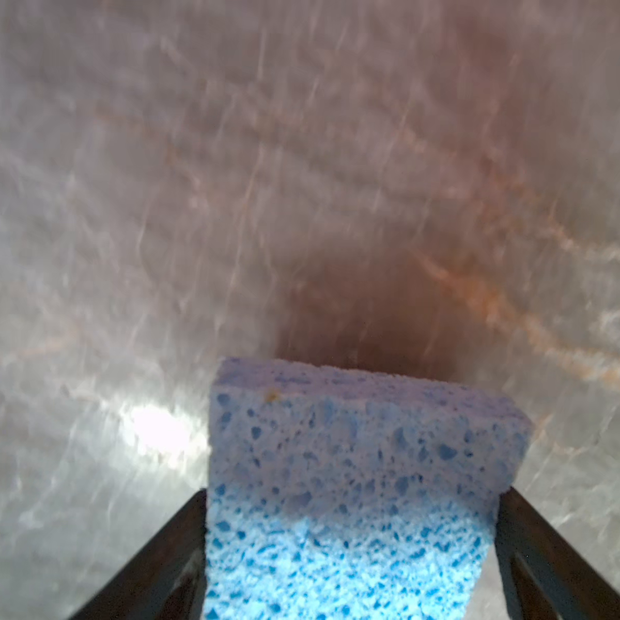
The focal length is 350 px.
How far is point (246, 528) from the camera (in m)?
0.087
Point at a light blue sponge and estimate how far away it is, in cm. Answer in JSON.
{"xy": [362, 468], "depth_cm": 8.6}
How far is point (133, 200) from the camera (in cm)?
10.3
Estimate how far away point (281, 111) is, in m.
0.104
